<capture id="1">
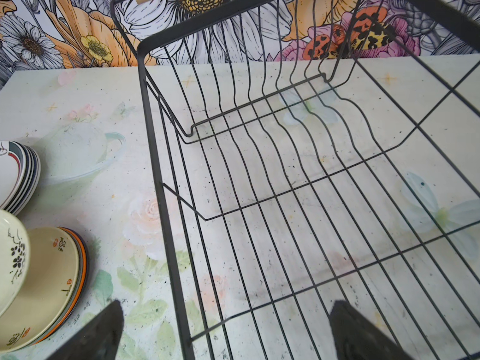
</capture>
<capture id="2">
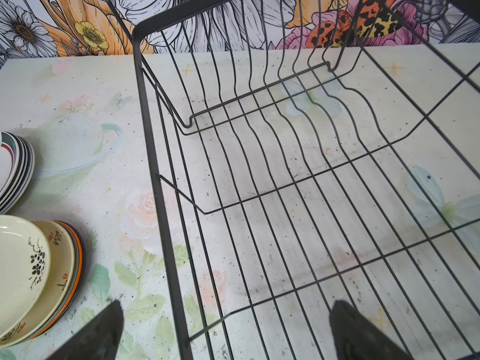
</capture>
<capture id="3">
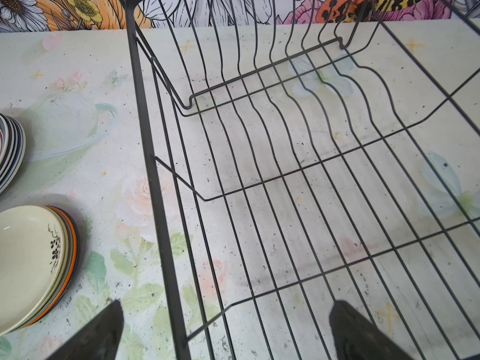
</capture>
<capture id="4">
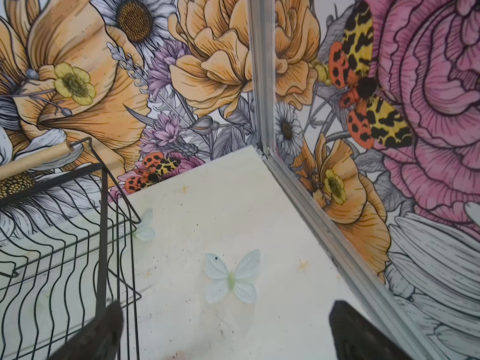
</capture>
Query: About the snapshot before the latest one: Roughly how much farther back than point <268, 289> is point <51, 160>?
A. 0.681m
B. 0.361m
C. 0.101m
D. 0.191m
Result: C
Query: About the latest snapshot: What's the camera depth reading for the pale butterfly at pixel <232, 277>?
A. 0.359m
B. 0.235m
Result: A
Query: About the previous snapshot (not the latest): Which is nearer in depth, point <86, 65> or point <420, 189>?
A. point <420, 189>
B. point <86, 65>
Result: A
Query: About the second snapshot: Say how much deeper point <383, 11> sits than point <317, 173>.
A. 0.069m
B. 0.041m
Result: A
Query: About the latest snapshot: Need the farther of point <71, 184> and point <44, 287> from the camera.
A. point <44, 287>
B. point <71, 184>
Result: B
